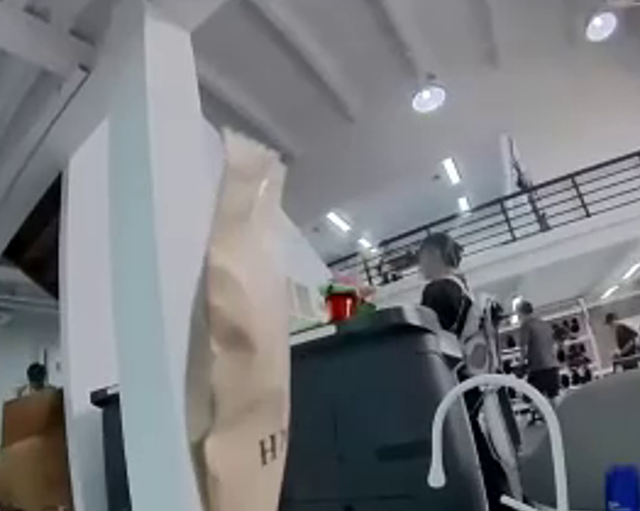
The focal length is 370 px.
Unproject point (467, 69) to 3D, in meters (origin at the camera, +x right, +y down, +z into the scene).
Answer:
(2.395, -2.995, 5.868)

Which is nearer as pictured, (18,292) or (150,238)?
(150,238)

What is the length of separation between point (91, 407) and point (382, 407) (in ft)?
4.253

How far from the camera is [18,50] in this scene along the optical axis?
122.4 centimetres

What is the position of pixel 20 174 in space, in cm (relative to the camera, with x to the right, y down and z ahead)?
(-171.3, -57.6, 177.5)

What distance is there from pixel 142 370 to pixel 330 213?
6513 mm

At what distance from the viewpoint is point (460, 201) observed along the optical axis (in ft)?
20.544

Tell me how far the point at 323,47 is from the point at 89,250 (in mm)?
4882

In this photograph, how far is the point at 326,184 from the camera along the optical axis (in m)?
6.945

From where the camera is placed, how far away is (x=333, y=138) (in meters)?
6.897

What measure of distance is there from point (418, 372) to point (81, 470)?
1.403 meters

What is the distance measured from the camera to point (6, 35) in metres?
1.152

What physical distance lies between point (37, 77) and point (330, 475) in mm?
2215

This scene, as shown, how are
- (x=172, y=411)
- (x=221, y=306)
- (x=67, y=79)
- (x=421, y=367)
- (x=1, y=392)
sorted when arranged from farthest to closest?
(x=1, y=392) > (x=67, y=79) > (x=421, y=367) > (x=172, y=411) > (x=221, y=306)

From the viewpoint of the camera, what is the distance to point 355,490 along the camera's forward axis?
74.9cm

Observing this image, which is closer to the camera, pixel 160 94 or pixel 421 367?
pixel 421 367

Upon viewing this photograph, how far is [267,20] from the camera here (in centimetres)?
475.0

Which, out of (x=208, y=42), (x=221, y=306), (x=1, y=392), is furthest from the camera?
(x=208, y=42)

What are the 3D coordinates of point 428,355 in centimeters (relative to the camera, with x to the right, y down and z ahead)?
(26.0, 22.4, 84.7)

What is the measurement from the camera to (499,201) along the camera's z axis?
5.927 metres

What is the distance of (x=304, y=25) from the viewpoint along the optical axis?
497.3 centimetres

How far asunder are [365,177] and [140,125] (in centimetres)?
587.9

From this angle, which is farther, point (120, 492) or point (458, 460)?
point (120, 492)
